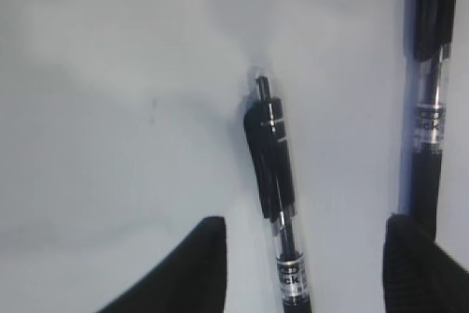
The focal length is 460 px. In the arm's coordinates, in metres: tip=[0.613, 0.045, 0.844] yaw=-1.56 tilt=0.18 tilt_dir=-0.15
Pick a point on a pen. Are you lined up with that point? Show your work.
Pen: at (263, 120)
Spot straight below the gripper: (299, 172)
Error right in the picture ≈ -0.014 m
Error up in the picture ≈ 0.023 m
Picture right, in the arm's axes = (cos(yaw), sin(yaw)) = (cos(-1.56), sin(-1.56)) = (0.011, -1.000)
Picture up, in the arm's axes = (-sin(yaw), cos(yaw)) = (1.000, 0.011)
Move = error right × picture right + error up × picture up = -0.014 × (0.011, -1.000) + 0.023 × (1.000, 0.011) = (0.023, 0.014) m
Target = tip + move = (0.613, 0.045) + (0.023, 0.014) = (0.636, 0.059) m
Length of the move = √(0.023² + 0.014²) = 0.027 m
Lined up (within 0.02 m)? 0.027 ≥ 0.02, so no
